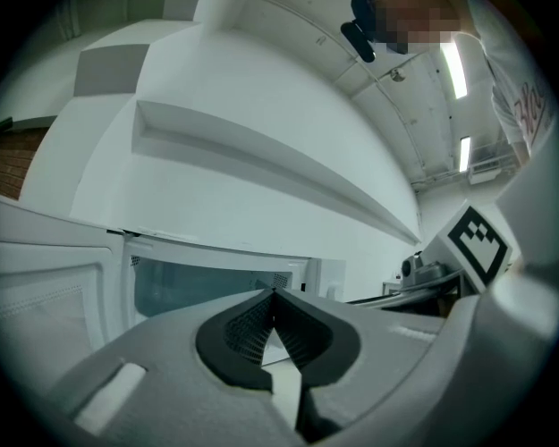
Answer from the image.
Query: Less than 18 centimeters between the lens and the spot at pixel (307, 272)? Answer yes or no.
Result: No.
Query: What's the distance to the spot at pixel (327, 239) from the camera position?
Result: 83.4 centimeters.
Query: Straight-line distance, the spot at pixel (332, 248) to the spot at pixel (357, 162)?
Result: 69.7 centimeters.
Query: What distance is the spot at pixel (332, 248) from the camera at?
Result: 84.7 centimeters.
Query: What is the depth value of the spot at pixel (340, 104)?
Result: 106.2 centimeters.
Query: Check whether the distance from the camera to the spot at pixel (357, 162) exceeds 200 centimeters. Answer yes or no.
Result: No.
